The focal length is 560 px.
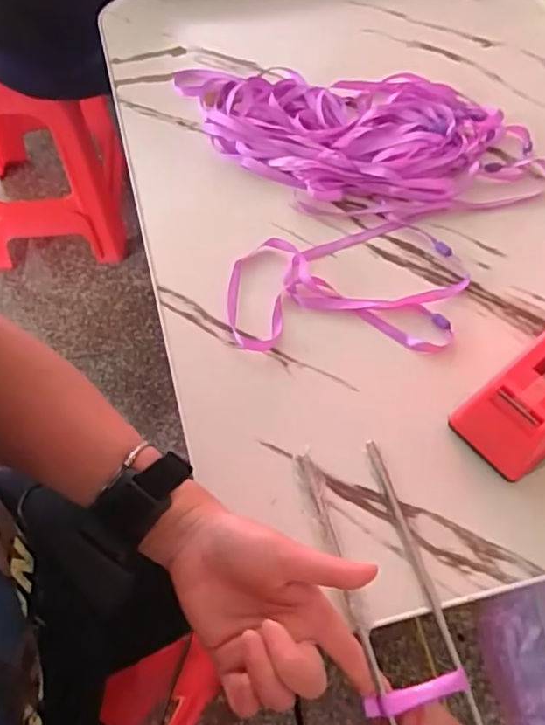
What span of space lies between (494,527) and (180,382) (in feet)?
0.81

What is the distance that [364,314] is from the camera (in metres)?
0.48

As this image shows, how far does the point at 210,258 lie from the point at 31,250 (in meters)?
0.97

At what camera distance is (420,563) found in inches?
14.63

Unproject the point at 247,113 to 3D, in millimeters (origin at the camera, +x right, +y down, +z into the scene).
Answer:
(-27, -264, 594)

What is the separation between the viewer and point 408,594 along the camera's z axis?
1.189ft

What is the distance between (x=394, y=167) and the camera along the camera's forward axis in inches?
21.13

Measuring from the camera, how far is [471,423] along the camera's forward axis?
0.40 m

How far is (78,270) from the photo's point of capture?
1.45 metres

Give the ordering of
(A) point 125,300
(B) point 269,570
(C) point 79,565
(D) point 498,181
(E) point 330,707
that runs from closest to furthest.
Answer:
1. (B) point 269,570
2. (C) point 79,565
3. (D) point 498,181
4. (E) point 330,707
5. (A) point 125,300

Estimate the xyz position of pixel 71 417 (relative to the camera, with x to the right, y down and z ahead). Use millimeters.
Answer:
(-126, 34, 347)

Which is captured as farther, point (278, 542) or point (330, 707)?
point (330, 707)

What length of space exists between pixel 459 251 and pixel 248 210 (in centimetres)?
22.7

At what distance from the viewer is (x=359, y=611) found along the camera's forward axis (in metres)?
0.35

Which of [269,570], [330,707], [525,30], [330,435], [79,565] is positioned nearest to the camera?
[269,570]

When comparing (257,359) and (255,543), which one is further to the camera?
(257,359)

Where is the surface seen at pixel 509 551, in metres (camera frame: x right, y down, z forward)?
(0.155, 0.124, 0.380)

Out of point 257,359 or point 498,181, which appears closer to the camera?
point 257,359

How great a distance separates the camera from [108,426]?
35.6cm

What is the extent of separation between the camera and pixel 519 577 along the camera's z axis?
37.1cm

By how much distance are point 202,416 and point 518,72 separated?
1.907 feet

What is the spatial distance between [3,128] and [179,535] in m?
1.56

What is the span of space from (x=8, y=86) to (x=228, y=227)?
0.72m
